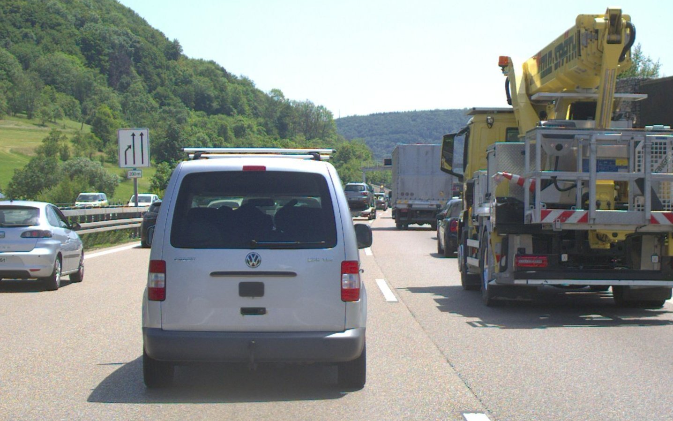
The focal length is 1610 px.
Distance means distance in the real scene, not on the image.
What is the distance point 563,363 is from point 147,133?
5164 centimetres

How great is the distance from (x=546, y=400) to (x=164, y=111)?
54.2 meters

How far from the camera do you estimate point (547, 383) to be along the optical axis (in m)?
12.8

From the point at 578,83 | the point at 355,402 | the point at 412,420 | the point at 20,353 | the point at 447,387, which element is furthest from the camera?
the point at 578,83

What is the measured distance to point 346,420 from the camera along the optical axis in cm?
1086

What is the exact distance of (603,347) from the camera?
16125 millimetres

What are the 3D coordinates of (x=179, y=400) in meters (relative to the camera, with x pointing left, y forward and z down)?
(1.16, 11.86, 1.39)

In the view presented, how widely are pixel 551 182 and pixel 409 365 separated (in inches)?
235

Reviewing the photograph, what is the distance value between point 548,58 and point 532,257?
6.00 m

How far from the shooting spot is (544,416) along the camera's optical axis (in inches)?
435

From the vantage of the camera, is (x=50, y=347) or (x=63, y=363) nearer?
(x=63, y=363)

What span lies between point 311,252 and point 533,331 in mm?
6900

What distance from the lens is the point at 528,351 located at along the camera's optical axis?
15610 mm

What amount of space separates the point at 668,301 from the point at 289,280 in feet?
35.8

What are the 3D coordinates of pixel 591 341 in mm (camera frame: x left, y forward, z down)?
(-2647, 16681, 1350)

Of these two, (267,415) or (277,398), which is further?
(277,398)

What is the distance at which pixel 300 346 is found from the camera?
38.0ft

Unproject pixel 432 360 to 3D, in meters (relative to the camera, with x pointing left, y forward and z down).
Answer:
(-0.89, 14.86, 1.38)

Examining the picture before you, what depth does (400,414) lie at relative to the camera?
36.4ft

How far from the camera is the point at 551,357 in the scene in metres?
15.2

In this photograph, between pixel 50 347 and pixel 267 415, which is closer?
pixel 267 415

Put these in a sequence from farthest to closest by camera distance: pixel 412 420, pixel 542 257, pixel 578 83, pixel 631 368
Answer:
1. pixel 578 83
2. pixel 542 257
3. pixel 631 368
4. pixel 412 420

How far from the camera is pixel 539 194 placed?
834 inches
